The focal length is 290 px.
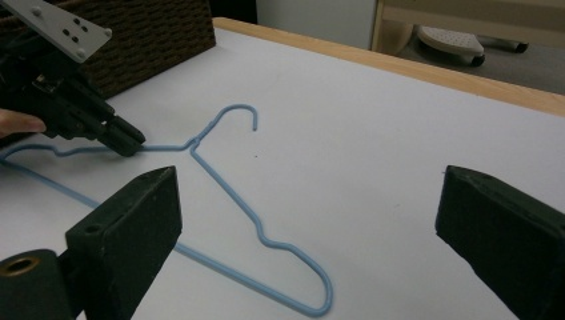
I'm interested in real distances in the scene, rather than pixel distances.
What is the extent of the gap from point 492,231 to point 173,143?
0.313 meters

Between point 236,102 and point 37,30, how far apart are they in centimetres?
21.0

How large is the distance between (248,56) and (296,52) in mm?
80

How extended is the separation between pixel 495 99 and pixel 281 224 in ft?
1.099

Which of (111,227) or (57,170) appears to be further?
(57,170)

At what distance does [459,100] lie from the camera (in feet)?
1.170

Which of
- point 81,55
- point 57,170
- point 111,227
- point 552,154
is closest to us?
point 111,227

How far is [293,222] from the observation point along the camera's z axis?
0.244 m

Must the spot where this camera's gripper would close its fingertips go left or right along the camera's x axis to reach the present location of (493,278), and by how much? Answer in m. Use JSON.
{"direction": "right", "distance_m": 0.047}

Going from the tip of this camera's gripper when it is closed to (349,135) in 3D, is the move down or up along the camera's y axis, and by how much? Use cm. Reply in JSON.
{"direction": "up", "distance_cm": 3.3}

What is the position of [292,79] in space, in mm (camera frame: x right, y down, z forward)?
(15, -116, 419)

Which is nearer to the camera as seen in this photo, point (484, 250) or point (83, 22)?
point (484, 250)

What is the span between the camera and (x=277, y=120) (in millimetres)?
349

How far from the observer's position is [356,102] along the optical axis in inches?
14.43

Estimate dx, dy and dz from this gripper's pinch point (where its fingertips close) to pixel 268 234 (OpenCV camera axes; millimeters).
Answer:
(-20, 54, 124)

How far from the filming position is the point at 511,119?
326 mm

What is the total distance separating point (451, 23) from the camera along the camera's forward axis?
117.7 centimetres

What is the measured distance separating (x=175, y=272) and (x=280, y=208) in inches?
3.82

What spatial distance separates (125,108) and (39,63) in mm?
158

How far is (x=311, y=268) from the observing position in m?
0.214

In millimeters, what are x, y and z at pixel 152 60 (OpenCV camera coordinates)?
(-196, -150, 437)

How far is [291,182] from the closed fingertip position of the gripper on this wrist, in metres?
0.165

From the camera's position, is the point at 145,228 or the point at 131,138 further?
the point at 131,138

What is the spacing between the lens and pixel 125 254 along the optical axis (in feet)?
0.215

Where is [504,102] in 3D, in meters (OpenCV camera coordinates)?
(0.286, -0.074, 0.370)

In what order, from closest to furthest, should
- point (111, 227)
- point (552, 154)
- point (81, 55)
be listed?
point (111, 227), point (81, 55), point (552, 154)

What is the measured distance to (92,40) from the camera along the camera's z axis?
0.807 feet
